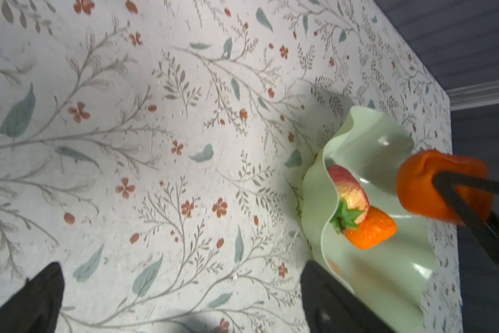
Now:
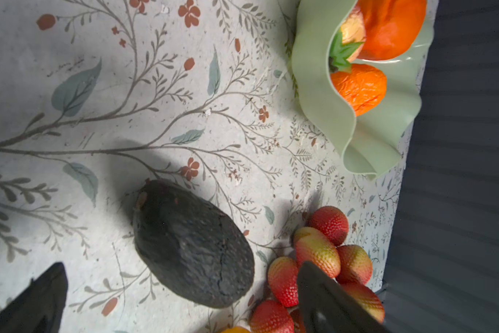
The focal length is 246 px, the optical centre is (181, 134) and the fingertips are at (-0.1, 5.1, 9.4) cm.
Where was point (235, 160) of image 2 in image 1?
[260, 316]
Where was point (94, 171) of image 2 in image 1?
out of view
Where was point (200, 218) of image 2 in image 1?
out of view
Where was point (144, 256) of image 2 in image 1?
out of view
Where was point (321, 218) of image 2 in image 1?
out of view
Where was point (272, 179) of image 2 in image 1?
[296, 331]
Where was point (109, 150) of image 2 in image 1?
[164, 319]
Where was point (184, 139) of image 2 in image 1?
[217, 302]
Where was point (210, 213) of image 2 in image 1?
out of view
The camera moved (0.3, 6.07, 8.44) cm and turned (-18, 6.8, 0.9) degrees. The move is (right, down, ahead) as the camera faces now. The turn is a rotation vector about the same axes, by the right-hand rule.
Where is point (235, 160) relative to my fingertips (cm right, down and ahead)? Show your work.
Match in image 1: (260, 316)
Lens distortion: small, but non-square pixels can throw off triangulation
Depth ≈ 20.0 cm
Right of the camera = (x − centre x) × depth ÷ focal length = (235 − 181) × 20.0 ÷ 246 = 4.4 cm
Down from the camera = (y − centre y) × depth ÷ focal length = (160 − 134) × 20.0 ÷ 246 = 2.1 cm
Offset = (right, down, depth) − fingertips = (4.4, 2.1, 20.0) − (-0.1, 5.1, 9.4) = (4.5, -3.0, 10.6) cm
If I closed now, would that point be between the fingertips? no
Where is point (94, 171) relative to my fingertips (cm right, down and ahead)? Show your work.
Match in image 1: out of view, so can't triangulate
Depth ≈ 13.2 cm
Right of the camera ≈ -4.7 cm
Down from the camera ≈ 1.8 cm
Offset = (right, down, depth) − fingertips = (-4.7, 1.8, 13.2) − (-0.1, 5.1, 9.4) = (-4.6, -3.3, 3.8) cm
If I closed now, would that point be between the fingertips? no
